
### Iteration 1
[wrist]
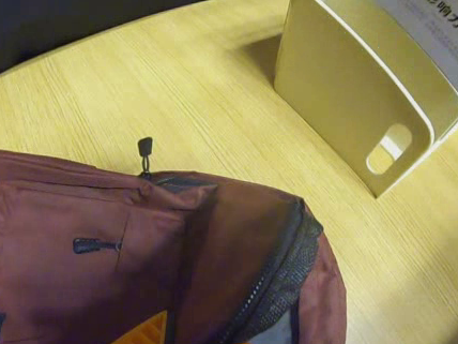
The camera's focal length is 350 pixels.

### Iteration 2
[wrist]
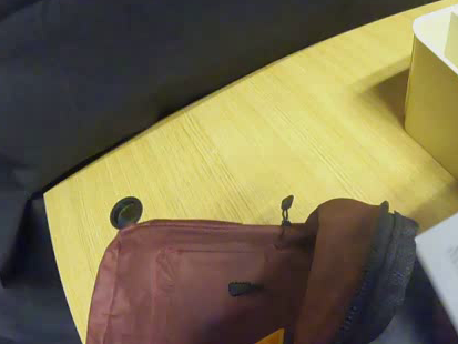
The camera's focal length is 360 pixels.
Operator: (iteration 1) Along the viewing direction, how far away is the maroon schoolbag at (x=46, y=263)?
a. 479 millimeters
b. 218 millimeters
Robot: b
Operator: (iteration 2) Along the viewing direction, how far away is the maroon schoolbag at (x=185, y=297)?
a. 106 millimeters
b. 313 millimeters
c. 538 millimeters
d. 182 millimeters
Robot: b
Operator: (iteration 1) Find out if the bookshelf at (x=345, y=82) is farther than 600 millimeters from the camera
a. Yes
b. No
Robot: b
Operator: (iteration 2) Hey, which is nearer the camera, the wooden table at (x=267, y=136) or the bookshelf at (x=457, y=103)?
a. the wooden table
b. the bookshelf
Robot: b
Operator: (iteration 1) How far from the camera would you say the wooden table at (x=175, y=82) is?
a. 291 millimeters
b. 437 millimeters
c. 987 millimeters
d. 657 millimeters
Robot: b
